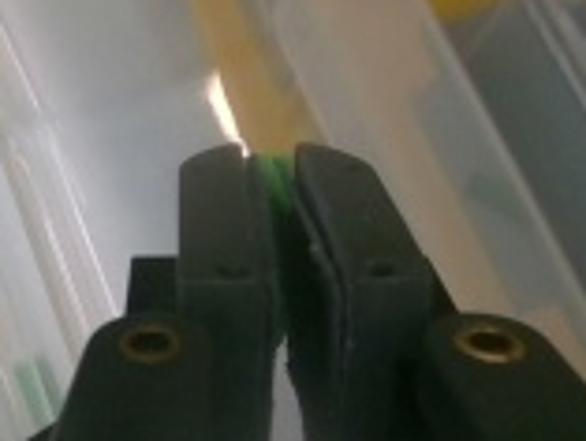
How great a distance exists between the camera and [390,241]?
84mm

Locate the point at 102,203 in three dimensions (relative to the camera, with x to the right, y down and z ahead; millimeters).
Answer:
(-74, -7, 310)

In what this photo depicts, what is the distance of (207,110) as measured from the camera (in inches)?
12.87

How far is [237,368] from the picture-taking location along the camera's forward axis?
78 mm

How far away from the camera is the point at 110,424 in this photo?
0.061m

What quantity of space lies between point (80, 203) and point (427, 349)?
255 mm

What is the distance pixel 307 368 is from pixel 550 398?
27 mm

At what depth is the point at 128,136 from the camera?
31.8 cm

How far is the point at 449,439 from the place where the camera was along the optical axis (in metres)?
0.067

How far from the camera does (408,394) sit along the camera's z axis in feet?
0.263

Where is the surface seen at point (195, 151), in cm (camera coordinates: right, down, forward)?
(-3.9, -2.8, 32.2)

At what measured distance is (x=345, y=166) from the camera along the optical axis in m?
0.100

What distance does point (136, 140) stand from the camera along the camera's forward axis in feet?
1.046

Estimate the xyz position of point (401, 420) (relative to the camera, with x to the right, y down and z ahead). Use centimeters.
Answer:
(1.0, 1.9, 8.1)

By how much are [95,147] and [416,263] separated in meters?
0.254
